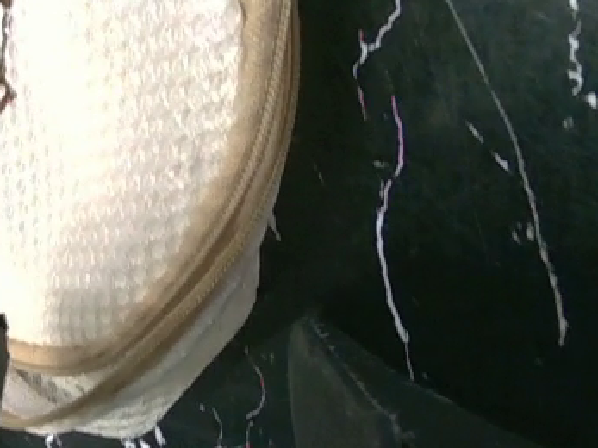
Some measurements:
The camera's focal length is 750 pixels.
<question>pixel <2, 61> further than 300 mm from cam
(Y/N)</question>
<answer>N.</answer>
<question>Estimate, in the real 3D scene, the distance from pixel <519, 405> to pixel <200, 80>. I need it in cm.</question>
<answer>Around 7.7 cm.</answer>
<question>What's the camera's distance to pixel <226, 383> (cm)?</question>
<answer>Around 17.2 cm.</answer>
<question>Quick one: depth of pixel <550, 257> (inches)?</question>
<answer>Around 4.9 in.</answer>
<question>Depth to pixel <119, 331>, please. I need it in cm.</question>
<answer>Around 13.9 cm.</answer>
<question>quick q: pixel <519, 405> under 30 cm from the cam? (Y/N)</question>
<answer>Y.</answer>
